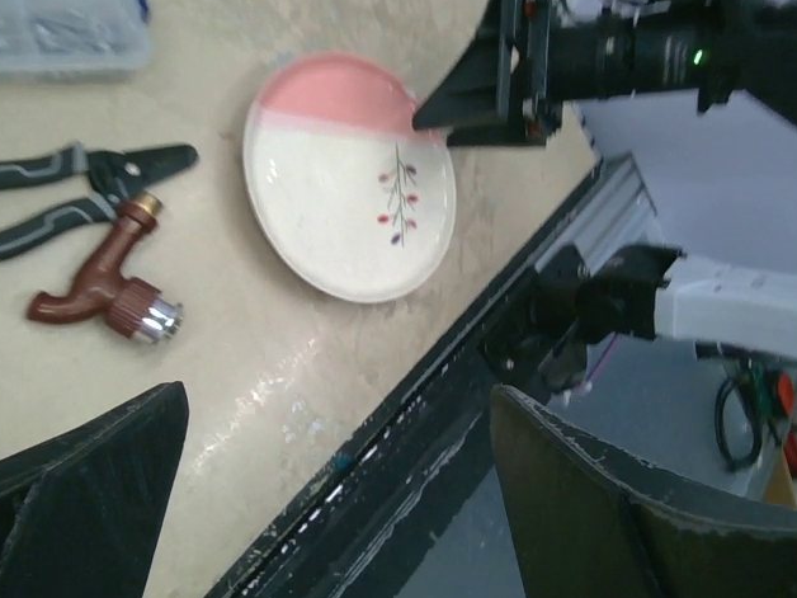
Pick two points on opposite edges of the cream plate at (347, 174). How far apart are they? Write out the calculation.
True size ≈ 20.9 cm
Opposite edges: (273, 77), (423, 281)
Size in the image = √((423 - 273)² + (281 - 77)²) = 253 px
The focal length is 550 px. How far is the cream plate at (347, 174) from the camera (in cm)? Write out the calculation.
Depth = focal length · true size / size in the image = 550 · 20.9 / 253 = 45.4 cm
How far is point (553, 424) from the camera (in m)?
0.110
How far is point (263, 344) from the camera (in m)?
0.427
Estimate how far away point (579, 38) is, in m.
0.386
